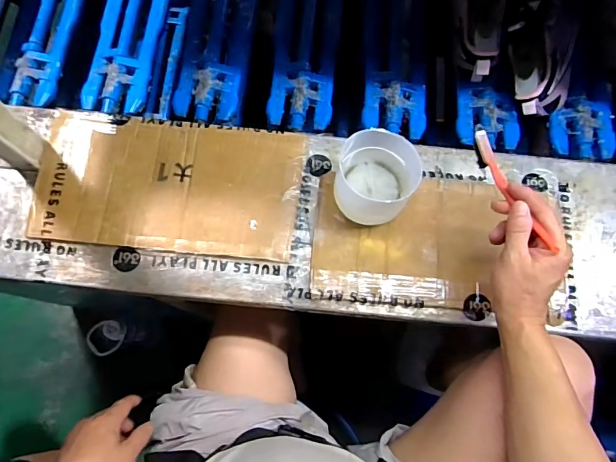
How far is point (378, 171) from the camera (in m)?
0.467
